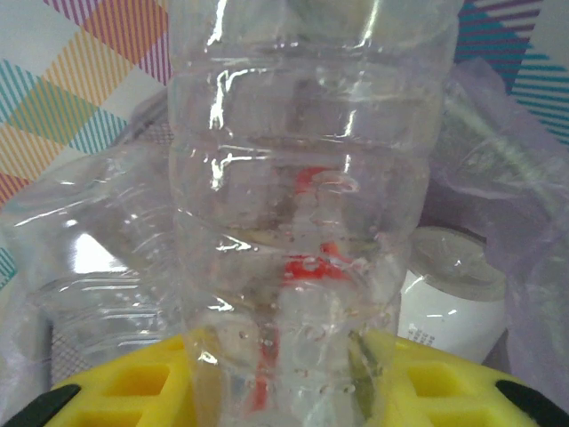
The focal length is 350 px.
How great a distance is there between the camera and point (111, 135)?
58.6cm

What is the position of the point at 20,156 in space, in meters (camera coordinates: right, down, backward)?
(-0.396, -0.089, -0.528)

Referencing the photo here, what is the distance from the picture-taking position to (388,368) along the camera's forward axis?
0.221 ft

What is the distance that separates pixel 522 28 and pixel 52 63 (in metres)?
0.514

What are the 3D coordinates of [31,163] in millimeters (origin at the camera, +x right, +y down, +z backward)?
(-393, -81, -546)

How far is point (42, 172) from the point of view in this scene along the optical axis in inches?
22.41

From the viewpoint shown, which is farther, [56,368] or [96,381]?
[56,368]

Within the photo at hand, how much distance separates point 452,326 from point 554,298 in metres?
0.059

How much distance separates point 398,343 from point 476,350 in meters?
0.107

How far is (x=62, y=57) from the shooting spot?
1.486ft

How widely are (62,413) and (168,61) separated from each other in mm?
571

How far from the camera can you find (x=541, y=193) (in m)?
0.102

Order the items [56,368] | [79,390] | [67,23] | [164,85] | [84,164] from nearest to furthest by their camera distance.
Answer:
[79,390] → [84,164] → [56,368] → [67,23] → [164,85]

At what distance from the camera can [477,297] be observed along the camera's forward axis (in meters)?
0.154

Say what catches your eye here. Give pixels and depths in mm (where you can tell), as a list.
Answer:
- white-capped bottle (449, 298): 156 mm
- clear bottle (302, 205)

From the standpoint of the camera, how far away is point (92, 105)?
528mm

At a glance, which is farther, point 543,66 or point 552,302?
point 543,66

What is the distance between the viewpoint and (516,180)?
106mm
